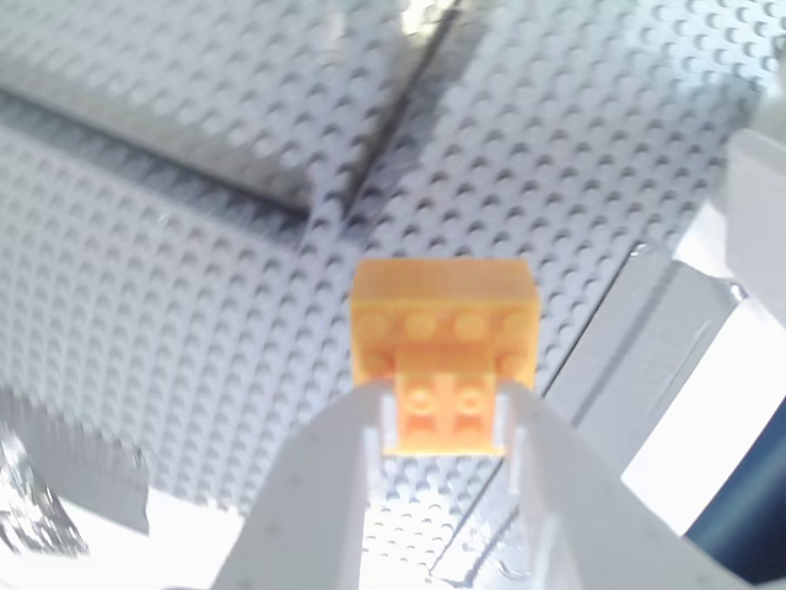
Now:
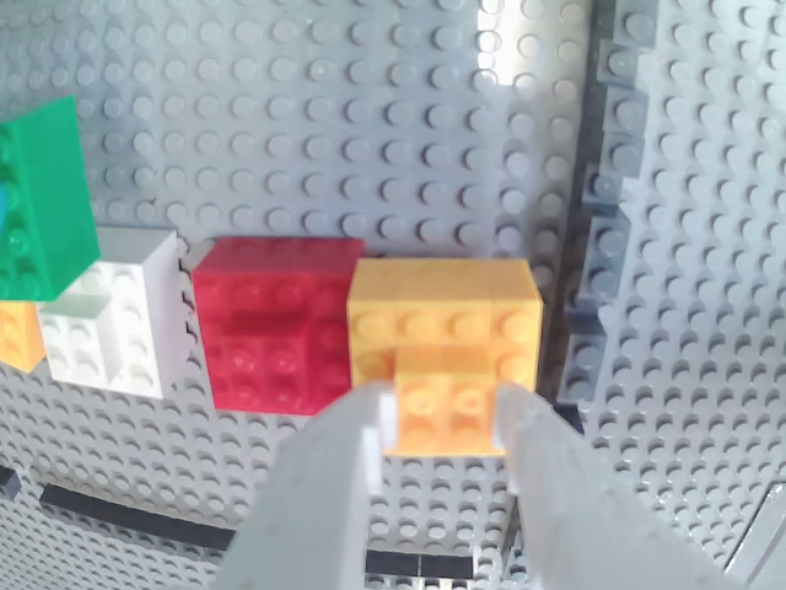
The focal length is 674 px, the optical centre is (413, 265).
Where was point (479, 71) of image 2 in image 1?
out of view
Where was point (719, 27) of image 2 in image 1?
out of view
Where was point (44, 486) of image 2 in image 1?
out of view
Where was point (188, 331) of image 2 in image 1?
out of view
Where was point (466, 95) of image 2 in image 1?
out of view
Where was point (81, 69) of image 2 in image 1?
out of view
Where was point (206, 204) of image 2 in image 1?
out of view
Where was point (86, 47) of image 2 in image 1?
out of view
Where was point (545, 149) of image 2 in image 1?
out of view
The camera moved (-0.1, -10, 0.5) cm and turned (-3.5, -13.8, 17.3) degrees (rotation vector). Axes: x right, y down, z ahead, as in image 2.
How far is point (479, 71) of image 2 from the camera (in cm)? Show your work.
Match in image 1: out of view, so can't triangulate
Depth by eye: about 12.2 cm
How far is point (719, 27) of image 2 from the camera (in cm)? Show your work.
Match in image 1: out of view, so can't triangulate
Depth by eye: about 11.7 cm
